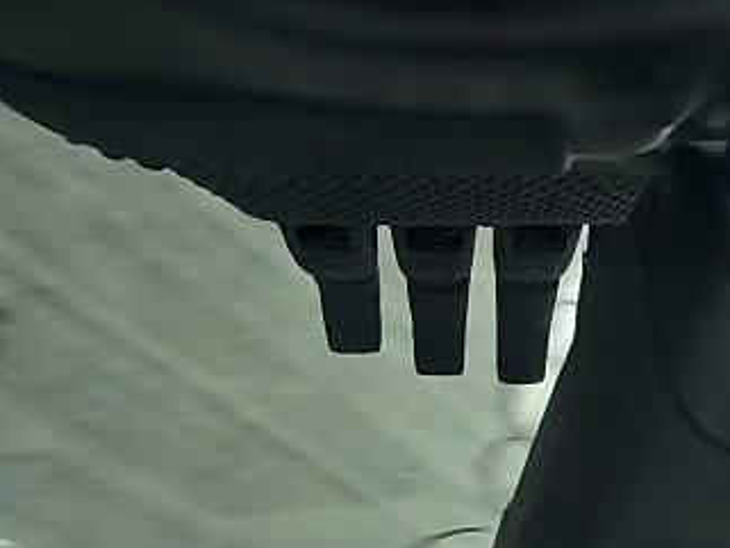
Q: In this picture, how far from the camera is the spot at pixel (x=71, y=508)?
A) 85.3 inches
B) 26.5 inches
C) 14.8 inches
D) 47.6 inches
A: B
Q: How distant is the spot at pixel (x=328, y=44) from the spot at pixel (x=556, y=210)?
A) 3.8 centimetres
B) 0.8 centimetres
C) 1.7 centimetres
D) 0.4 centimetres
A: A
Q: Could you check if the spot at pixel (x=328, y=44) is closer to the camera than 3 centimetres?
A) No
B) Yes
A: A
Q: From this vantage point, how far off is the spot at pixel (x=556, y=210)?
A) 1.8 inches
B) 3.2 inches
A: B
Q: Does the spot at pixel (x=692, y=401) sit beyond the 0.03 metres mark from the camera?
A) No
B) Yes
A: B
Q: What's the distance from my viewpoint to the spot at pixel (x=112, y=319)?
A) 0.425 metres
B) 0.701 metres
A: B
